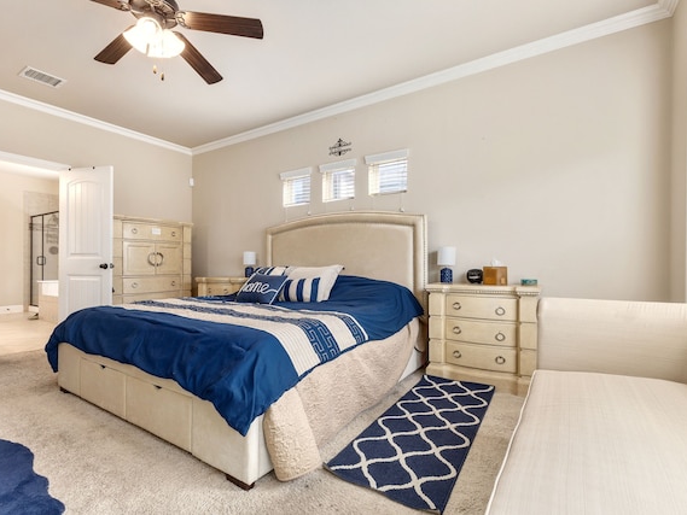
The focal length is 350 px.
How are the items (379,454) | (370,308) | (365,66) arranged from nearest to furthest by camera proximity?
(379,454)
(370,308)
(365,66)

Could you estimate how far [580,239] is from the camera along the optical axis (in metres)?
2.82

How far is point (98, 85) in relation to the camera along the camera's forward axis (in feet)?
11.5

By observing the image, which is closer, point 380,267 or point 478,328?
point 478,328

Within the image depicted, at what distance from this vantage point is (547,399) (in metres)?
1.38

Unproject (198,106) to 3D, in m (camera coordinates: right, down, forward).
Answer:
(-1.68, -1.74, 4.04)

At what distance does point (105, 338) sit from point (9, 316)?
6.23 meters

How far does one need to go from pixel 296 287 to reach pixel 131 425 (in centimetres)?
158

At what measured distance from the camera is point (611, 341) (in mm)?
1749

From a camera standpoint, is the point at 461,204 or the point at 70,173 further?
the point at 70,173

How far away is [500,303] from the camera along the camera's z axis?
2786 mm

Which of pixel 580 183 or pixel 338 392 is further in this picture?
pixel 580 183

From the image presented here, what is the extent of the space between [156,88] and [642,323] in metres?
4.38

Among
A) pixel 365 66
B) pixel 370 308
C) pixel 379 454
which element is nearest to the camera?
pixel 379 454

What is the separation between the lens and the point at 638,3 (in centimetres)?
253

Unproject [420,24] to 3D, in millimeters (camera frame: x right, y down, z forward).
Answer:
(586, -1770, 2688)

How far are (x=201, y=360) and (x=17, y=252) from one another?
7755mm

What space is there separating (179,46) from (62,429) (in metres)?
2.45

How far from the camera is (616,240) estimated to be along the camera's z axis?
2.71 metres

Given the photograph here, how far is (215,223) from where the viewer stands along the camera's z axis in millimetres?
5265

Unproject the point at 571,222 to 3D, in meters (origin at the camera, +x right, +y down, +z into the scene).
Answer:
(1.82, -0.28, 2.85)

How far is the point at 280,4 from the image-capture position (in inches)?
95.8

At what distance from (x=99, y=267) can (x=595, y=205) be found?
4.98 metres
